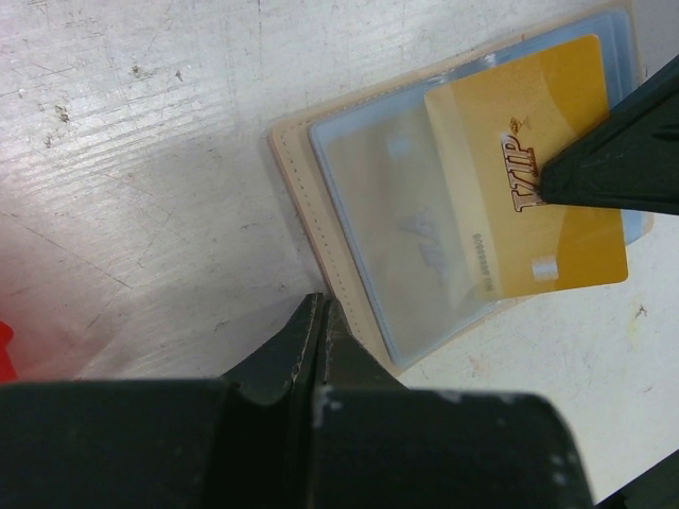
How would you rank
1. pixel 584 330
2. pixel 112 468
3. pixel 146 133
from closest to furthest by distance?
1. pixel 112 468
2. pixel 146 133
3. pixel 584 330

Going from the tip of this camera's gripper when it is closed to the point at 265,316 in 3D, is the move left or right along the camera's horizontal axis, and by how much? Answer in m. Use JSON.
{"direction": "left", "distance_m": 0.020}

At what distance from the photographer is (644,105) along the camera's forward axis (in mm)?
117

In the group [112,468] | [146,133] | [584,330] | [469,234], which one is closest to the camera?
[112,468]

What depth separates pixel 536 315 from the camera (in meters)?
0.189

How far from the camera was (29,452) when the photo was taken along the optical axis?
3.0 centimetres

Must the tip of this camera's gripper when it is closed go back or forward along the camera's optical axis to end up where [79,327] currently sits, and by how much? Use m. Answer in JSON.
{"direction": "back", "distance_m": 0.022}

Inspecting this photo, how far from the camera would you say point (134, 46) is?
11.8 centimetres

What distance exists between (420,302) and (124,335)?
0.344 ft

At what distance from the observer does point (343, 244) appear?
0.149 metres

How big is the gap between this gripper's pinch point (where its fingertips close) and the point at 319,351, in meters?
0.055

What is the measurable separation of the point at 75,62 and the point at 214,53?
0.124 feet

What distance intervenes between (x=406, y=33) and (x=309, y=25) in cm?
3.5

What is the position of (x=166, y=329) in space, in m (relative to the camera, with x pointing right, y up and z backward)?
(-0.056, -0.023, -0.136)

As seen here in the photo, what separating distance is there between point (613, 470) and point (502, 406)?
0.270 m

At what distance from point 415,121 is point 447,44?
0.103 feet

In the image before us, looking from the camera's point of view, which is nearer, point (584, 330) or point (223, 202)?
point (223, 202)

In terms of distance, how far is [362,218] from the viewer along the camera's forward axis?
0.147m

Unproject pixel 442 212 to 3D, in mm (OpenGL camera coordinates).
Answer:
(39, 17, -155)

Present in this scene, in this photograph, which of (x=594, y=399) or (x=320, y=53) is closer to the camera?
(x=320, y=53)

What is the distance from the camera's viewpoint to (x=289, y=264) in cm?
14.6

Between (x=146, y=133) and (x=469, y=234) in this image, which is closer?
(x=146, y=133)

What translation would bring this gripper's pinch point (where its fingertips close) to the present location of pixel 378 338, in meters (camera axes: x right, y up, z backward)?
(0.021, -0.013, -0.011)

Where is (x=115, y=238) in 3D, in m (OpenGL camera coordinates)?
(-0.068, 0.006, -0.126)

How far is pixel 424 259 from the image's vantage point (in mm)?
158

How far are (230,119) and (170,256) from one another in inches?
1.86

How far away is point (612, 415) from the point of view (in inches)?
8.75
